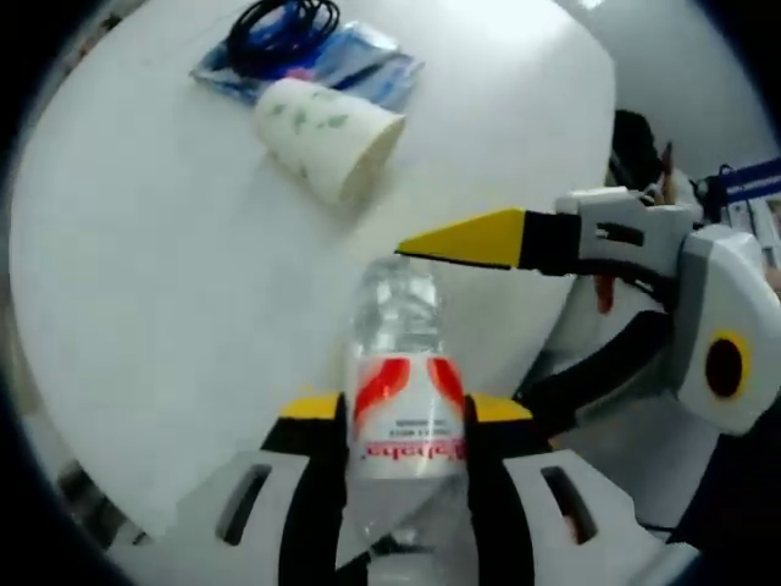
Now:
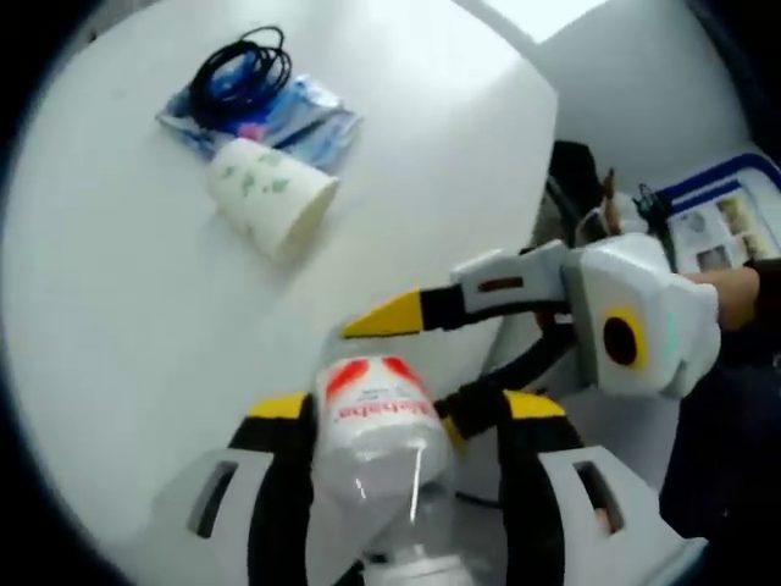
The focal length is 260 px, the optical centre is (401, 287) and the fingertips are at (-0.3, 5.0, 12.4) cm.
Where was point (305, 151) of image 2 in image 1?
[364, 93]
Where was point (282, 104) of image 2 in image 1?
[333, 45]
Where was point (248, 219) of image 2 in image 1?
[302, 158]
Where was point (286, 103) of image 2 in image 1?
[337, 44]
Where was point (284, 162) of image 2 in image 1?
[342, 99]
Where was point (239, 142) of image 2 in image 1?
[288, 81]
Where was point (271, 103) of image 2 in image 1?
[321, 45]
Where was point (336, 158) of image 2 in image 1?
[399, 99]
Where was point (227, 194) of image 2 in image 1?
[277, 133]
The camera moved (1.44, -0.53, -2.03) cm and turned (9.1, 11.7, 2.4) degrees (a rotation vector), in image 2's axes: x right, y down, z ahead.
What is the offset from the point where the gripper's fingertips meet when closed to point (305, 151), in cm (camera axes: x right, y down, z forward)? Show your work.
Match in image 1: (364, 93)
Lens distortion: too large to triangulate
Depth ≈ 19.6 cm
Right of the camera ≈ -8.5 cm
Down from the camera ≈ -12.0 cm
Offset = (right, down, depth) - fingertips = (-8.5, -12.0, 19.6) - (-0.3, 5.0, 12.4) = (-8.2, -17.0, 7.2) cm
Between the fingers? no
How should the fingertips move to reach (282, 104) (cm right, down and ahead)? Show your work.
Match in image 1: (333, 45)
Lens distortion: too large to triangulate
Depth ≈ 16.1 cm
Right of the camera ≈ -10.0 cm
Down from the camera ≈ -15.4 cm
Offset = (right, down, depth) - fingertips = (-10.0, -15.4, 16.1) - (-0.3, 5.0, 12.4) = (-9.7, -20.4, 3.7) cm
Between the fingers? no
